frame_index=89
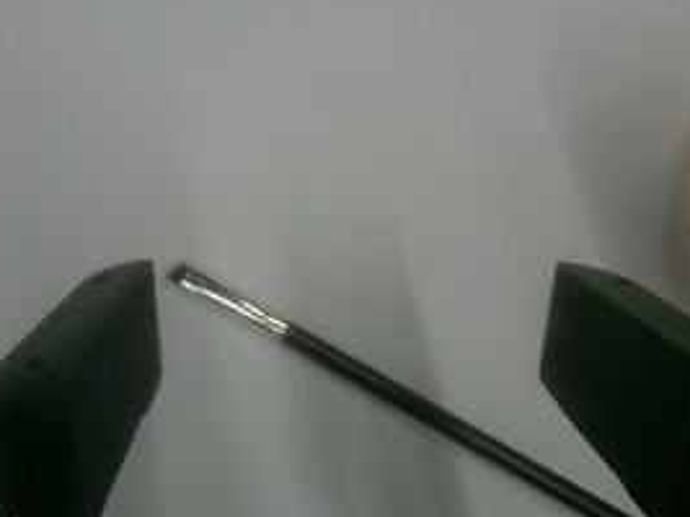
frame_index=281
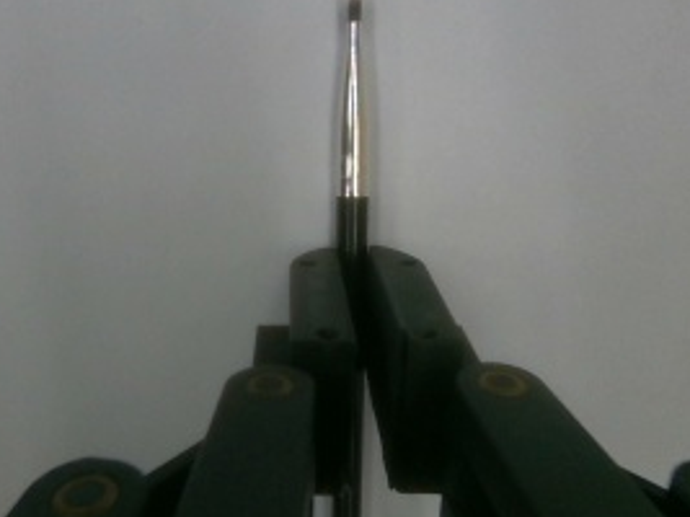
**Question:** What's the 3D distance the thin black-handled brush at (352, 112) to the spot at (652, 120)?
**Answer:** approximately 6.0 cm

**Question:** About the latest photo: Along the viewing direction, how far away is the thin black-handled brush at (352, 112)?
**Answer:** approximately 11.0 cm

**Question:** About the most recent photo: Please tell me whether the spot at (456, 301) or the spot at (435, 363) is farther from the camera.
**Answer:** the spot at (456, 301)

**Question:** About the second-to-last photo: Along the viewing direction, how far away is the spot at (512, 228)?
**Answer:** approximately 16.6 cm

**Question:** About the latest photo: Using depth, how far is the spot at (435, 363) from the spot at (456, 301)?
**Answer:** approximately 4.5 cm

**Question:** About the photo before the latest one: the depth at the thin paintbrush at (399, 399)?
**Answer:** approximately 15.0 cm

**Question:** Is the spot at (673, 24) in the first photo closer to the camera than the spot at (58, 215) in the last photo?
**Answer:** no

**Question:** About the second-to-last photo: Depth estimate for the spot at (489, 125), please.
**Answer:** approximately 17.3 cm

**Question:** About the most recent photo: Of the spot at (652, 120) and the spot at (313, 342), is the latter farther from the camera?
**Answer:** no

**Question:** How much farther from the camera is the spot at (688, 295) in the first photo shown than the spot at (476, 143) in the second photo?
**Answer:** 5.2 cm

